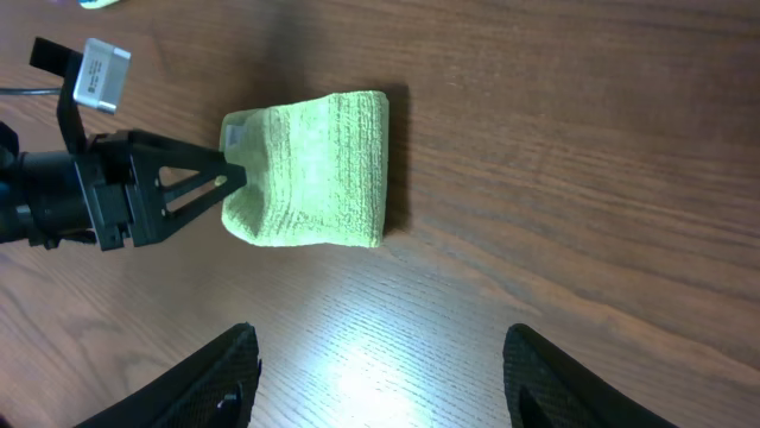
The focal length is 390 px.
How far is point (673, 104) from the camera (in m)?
0.233
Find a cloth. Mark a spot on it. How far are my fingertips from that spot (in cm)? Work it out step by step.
Where the fingertips would meet: at (375, 353), depth ≈ 9.5 cm
Cloth: at (306, 146), depth ≈ 29.6 cm
Ahead = object depth − fingertip depth = 29.6 − 9.5 = 20.1 cm
Right of the fingertips ≈ -5.3 cm
Down from the fingertips ≈ -8.5 cm
Total distance = √(ahead² + right² + down²) = √(20.1² + (-5.3)² + (-8.5)²) = 22.5 cm
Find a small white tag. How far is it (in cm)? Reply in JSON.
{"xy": [233, 132], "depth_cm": 33.9}
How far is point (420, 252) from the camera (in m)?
0.289
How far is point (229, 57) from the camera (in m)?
0.385
